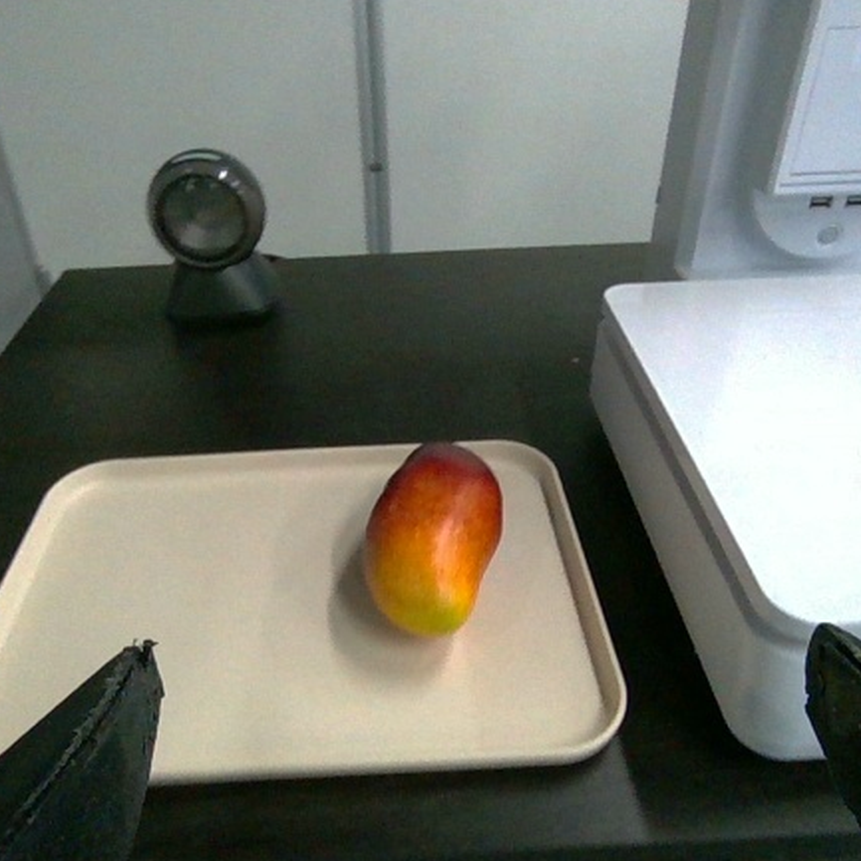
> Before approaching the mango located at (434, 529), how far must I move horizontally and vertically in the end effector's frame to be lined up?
Right: 0.005 metres / down: 0.143 metres.
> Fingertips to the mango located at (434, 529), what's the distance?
Roughly 0.273 metres.
